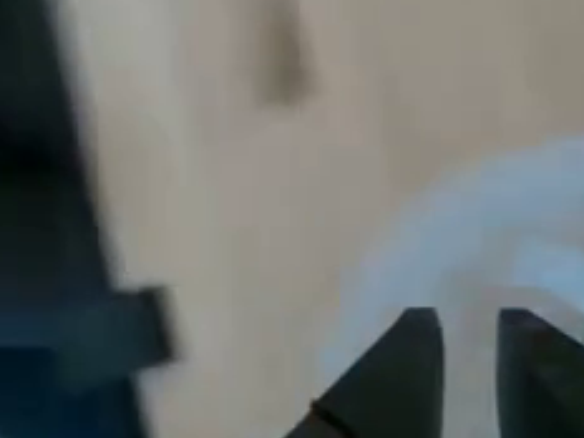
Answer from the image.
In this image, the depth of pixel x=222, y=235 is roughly 0.245 meters.
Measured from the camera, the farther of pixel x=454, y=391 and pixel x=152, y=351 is pixel x=152, y=351.
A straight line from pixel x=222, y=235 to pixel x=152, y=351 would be 0.045 meters long.
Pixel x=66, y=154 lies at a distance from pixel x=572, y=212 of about 0.177 meters.
